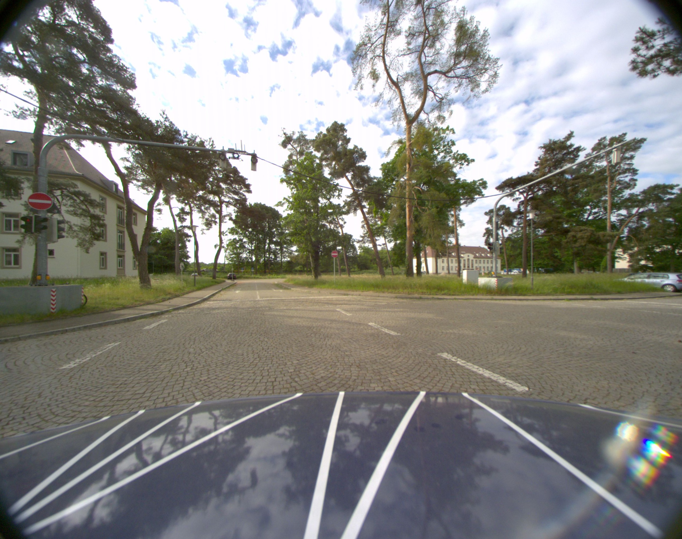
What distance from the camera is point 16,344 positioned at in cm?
589

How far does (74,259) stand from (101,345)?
3097 centimetres

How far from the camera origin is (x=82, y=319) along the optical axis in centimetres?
844

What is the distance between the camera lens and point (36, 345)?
611 cm

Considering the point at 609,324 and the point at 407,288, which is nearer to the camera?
the point at 609,324

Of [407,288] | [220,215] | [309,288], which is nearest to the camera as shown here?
[407,288]

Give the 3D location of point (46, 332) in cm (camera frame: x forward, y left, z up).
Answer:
(691, 854, -174)

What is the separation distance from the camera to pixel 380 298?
15.7m

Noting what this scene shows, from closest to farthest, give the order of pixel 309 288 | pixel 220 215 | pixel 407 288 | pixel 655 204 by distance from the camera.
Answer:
1. pixel 407 288
2. pixel 309 288
3. pixel 220 215
4. pixel 655 204

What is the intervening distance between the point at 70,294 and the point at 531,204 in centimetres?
3741

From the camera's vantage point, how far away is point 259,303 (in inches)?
513

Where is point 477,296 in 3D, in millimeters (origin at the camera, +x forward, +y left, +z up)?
(15093, -8530, -1549)

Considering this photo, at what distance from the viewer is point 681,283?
17.3m

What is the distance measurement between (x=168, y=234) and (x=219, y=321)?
3417 inches

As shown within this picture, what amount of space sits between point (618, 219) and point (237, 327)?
8053cm

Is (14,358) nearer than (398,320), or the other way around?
(14,358)

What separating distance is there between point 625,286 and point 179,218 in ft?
132

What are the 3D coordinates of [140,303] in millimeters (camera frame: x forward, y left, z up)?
(11791, 9936, -1519)

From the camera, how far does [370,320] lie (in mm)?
8387

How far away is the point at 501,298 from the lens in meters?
14.5

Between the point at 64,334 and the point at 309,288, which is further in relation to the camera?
the point at 309,288

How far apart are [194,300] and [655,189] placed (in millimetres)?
82054

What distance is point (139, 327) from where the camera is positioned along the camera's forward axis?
25.6ft
